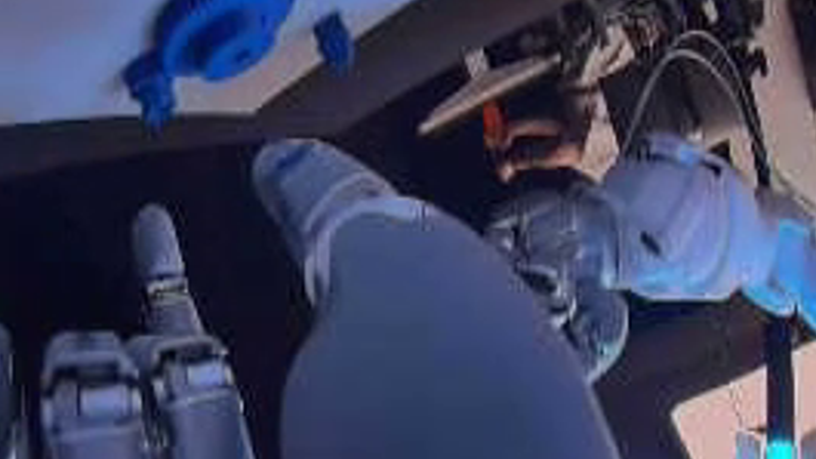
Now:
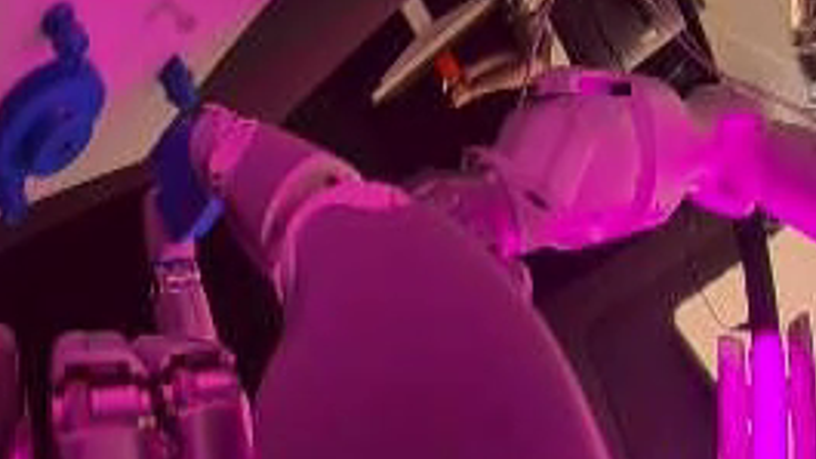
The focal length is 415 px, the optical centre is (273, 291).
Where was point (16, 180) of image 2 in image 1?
[171, 77]
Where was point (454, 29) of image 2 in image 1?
[506, 84]
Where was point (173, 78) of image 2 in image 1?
[328, 33]
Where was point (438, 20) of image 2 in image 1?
[493, 71]
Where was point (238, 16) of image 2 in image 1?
out of view
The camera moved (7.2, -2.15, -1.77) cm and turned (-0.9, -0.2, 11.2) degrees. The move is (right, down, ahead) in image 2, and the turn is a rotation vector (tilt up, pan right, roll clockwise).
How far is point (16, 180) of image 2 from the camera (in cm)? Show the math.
Match in image 1: (171, 77)
Lens distortion: too large to triangulate
Depth ~ 17.9 cm
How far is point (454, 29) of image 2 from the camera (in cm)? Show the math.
Match in image 1: (506, 84)
Lens distortion: too large to triangulate
Depth ~ 127.5 cm
